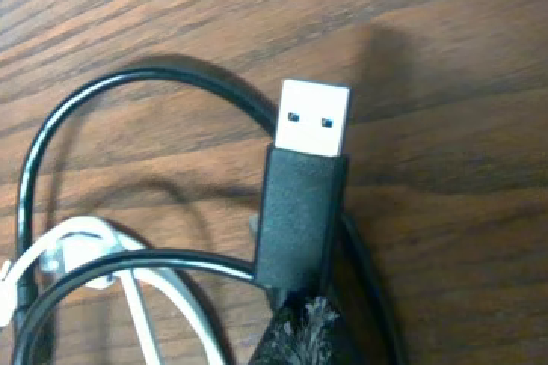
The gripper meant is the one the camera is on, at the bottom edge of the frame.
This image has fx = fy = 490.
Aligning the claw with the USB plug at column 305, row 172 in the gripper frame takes 0.2cm right and 3.6cm up.
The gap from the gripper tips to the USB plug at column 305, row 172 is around 3.7cm.
